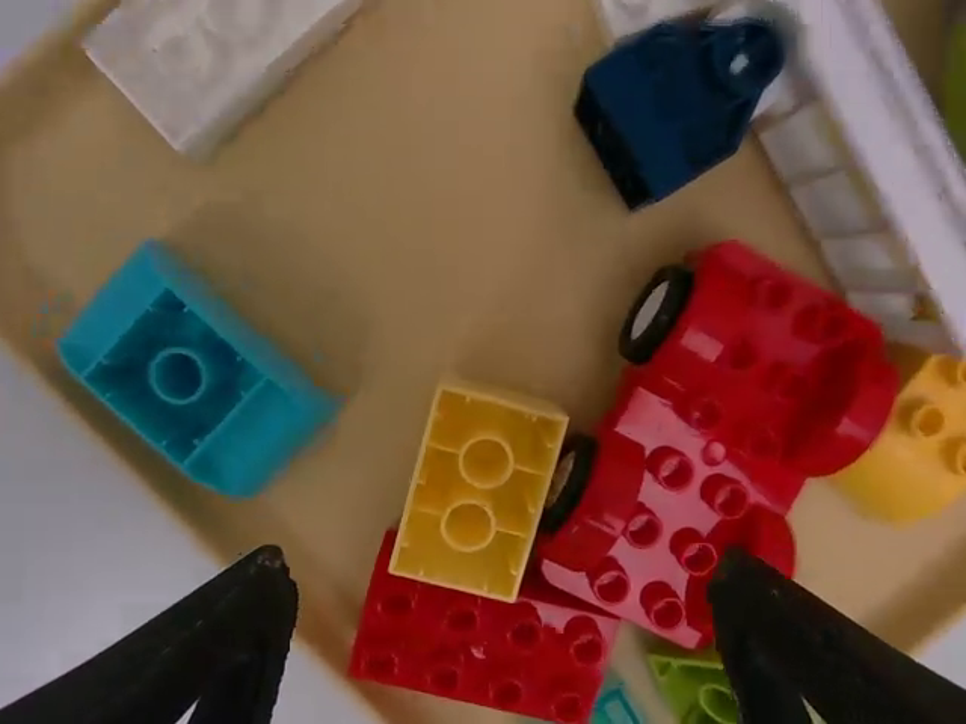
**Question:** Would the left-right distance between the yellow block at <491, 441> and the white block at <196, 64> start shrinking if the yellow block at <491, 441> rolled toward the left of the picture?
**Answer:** yes

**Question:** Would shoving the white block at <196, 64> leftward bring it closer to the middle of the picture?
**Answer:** no

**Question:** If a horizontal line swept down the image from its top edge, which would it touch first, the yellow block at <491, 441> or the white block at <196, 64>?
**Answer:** the white block

